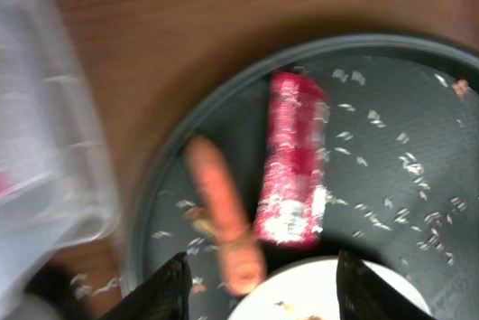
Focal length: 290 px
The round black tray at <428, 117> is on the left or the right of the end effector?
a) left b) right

b) right

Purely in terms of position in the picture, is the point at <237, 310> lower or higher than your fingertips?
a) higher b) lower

b) lower

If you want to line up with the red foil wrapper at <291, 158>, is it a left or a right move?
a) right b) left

a) right

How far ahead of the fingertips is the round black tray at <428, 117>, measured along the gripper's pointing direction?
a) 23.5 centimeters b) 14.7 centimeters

b) 14.7 centimeters

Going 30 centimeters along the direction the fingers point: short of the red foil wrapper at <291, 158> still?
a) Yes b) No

b) No

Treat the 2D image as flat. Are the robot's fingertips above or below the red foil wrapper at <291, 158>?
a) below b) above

a) below

